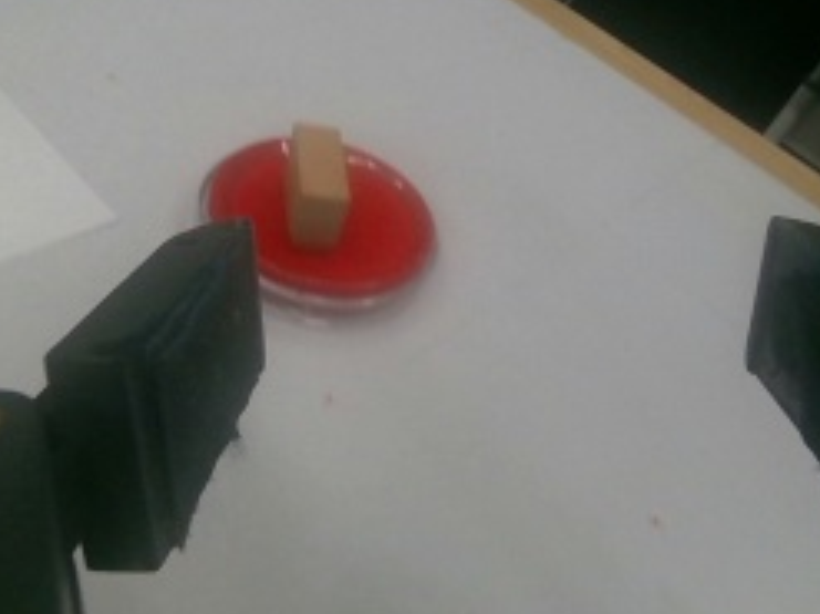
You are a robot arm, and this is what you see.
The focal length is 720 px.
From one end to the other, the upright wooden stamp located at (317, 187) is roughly 4.0 centimetres.
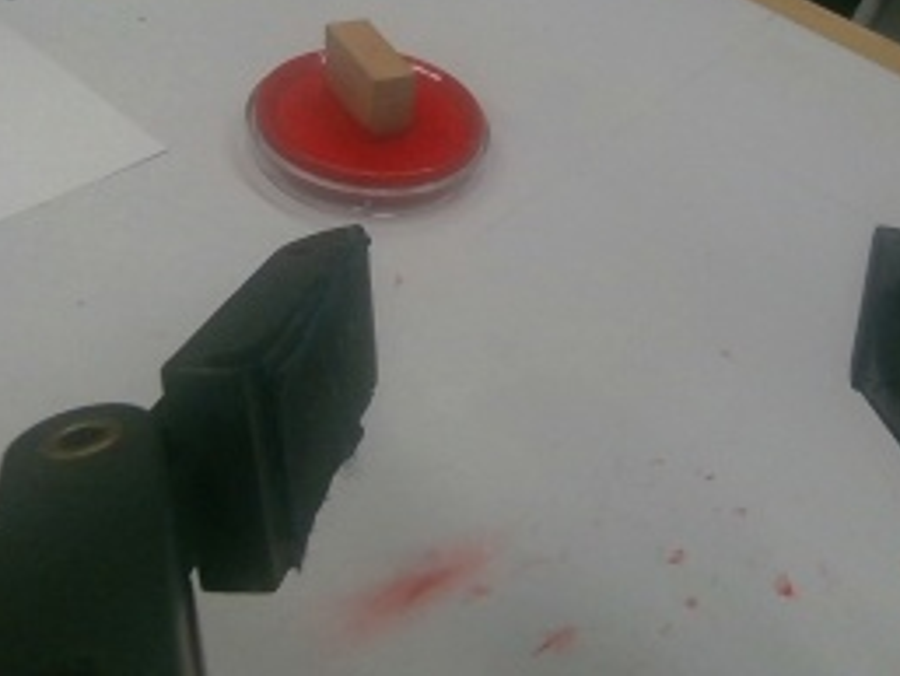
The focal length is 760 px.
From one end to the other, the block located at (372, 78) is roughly 3.7 centimetres.
